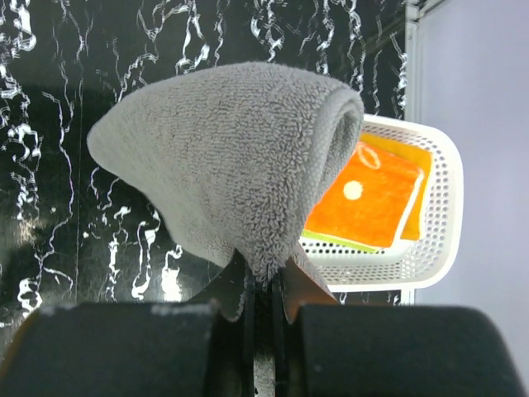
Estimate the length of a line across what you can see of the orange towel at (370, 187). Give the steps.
Real size: about 13.2 cm
Endpoints: (346, 245), (386, 151)
Size in the image = sqrt((386 - 346)^2 + (245 - 151)^2) = 102 px
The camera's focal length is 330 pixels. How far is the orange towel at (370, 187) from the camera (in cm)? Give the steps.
Distance = focal length * real size / size in the image = 330 * 13.2 / 102 = 42.7 cm
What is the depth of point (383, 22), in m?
0.558
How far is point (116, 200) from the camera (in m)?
0.430
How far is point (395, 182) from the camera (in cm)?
41.3
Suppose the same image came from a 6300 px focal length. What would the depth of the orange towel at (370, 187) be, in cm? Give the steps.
Distance = focal length * real size / size in the image = 6300 * 13.2 / 102 = 815.3 cm
